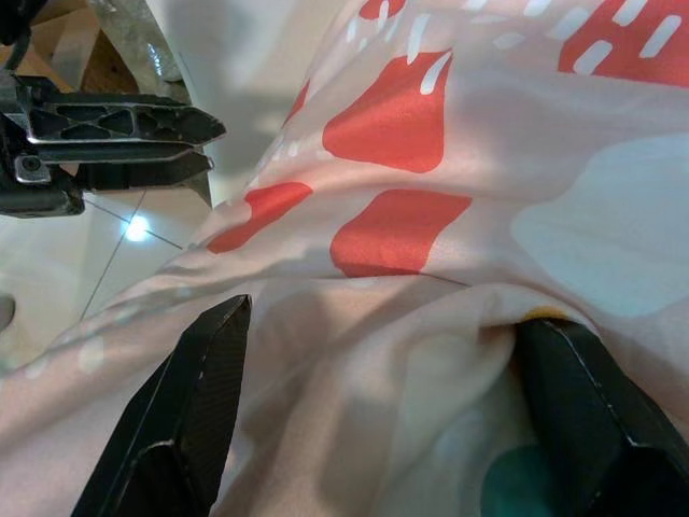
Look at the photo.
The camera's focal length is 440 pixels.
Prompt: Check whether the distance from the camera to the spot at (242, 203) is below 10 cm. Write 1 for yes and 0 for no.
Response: 0

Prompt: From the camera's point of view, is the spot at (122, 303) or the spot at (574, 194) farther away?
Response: The spot at (122, 303)

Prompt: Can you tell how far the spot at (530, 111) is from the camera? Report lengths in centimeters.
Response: 11.9 cm

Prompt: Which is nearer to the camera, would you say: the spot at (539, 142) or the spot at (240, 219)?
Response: The spot at (539, 142)

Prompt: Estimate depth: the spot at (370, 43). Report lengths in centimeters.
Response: 18.3 cm

